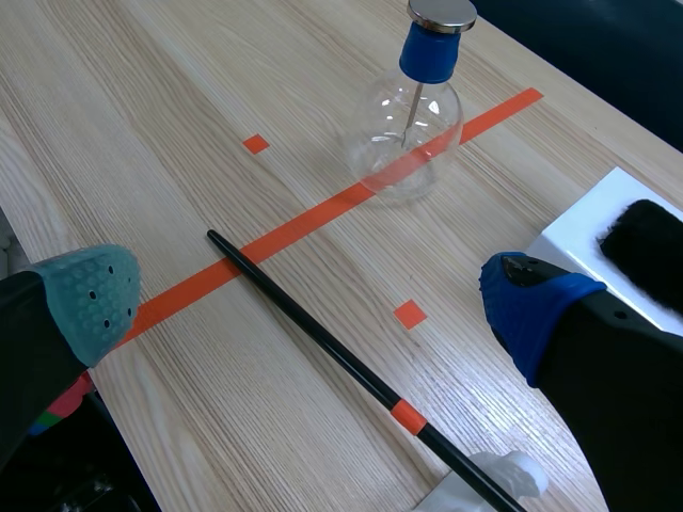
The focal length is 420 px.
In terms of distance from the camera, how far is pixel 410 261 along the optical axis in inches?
13.81

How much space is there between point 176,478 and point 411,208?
0.27m

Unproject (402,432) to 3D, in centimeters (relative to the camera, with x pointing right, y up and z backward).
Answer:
(3.7, -12.1, -28.0)

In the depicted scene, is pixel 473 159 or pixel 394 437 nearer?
pixel 394 437

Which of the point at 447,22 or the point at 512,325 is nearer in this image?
the point at 512,325

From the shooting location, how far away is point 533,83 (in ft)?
1.64

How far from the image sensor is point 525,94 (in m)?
0.49

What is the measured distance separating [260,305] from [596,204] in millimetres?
258

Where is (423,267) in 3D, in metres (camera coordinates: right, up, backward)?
(0.062, -0.011, -0.350)

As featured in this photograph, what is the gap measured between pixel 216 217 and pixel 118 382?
0.15 metres

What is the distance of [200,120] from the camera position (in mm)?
407

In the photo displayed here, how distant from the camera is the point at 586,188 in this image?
41.9 centimetres

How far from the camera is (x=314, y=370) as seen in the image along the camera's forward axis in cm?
29.5

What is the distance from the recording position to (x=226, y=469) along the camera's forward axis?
257 mm

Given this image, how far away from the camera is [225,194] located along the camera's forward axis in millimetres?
364

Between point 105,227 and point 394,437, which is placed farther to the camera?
point 105,227

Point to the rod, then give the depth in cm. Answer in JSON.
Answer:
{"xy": [321, 334], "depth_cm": 29.8}

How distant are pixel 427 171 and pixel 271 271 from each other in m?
0.16
